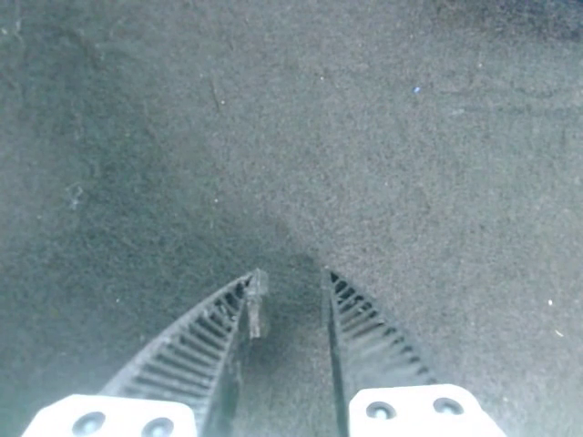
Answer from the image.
Query: Where along the depth axis is point (x=138, y=91), counting from the camera?
a. 0.100m b. 0.280m c. 0.199m d. 0.141m
Result: d
Query: Point (x=138, y=91) is how far from point (x=108, y=99)?
Result: 0.010m
Query: Estimate the distance between the camera and point (x=108, y=99).
a. 0.410m b. 0.083m c. 0.141m d. 0.241m
Result: c
Query: Given 0.1m, is point (x=161, y=107) nearer the camera than that?
a. No b. Yes
Result: a
Query: In this image, is point (x=257, y=219) over 0.11m away from the camera?
a. Yes b. No
Result: a
Query: Judging from the image, how far is point (x=301, y=266) from point (x=167, y=253)?
a. 0.045m b. 0.099m c. 0.218m d. 0.021m
Result: a
Query: How far is point (x=301, y=266) from where the picture was taken?
a. 0.137m b. 0.266m
Result: a
